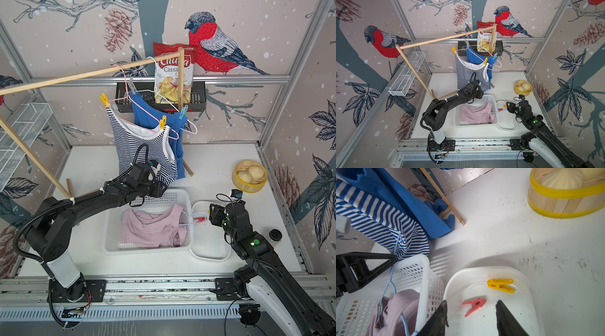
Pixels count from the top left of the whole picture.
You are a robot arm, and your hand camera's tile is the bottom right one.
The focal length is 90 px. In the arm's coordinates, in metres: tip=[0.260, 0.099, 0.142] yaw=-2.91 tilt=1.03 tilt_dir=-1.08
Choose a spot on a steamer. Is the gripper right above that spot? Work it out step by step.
Steamer: at (563, 205)
Spot straight below the gripper: (496, 306)
Gap right in the image ~ 0.167 m
Gap up in the image ~ 0.171 m
Image right, in the arm's axes = (cos(yaw), sin(yaw)) = (cos(-2.91), sin(-2.91)) = (-0.973, -0.230)
Image up, in the arm's axes = (-sin(yaw), cos(yaw)) = (0.230, -0.973)
Move = gap right * image right + gap up * image up = 0.167 * (-0.973, -0.230) + 0.171 * (0.230, -0.973) = (-0.123, -0.205) m
Target = tip + move = (0.260, 0.099) + (-0.123, -0.205) = (0.137, -0.106) m
Length of the move = sqrt((-0.123)**2 + (-0.205)**2) = 0.239 m
Lined up (within 0.02 m)? 0.239 >= 0.02, so no
